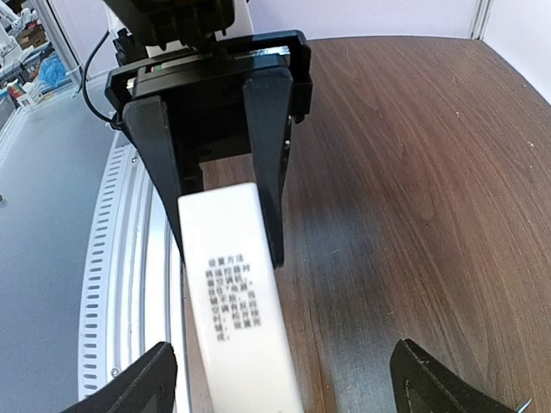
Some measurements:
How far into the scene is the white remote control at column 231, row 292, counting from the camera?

about 8.6 centimeters

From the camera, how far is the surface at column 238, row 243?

about 9.1 centimeters

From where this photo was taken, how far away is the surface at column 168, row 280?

about 27.6 centimeters

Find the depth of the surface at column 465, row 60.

about 47.6 centimeters

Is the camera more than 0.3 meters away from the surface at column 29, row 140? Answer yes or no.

yes

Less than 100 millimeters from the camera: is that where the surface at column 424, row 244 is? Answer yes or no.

no

